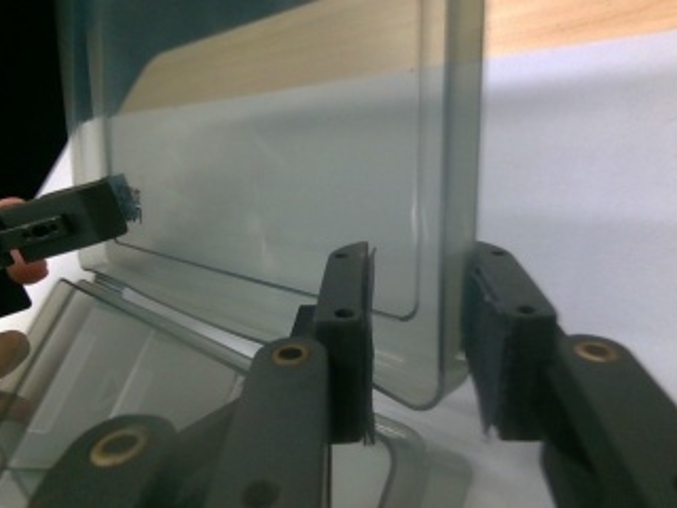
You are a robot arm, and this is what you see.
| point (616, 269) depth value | 111 millimeters |
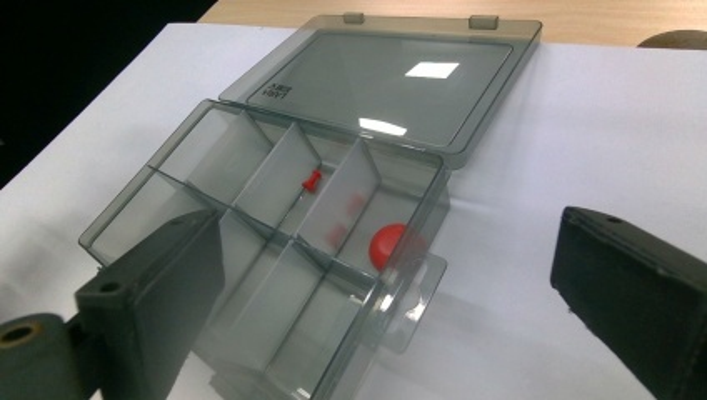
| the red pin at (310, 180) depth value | 238 millimeters |
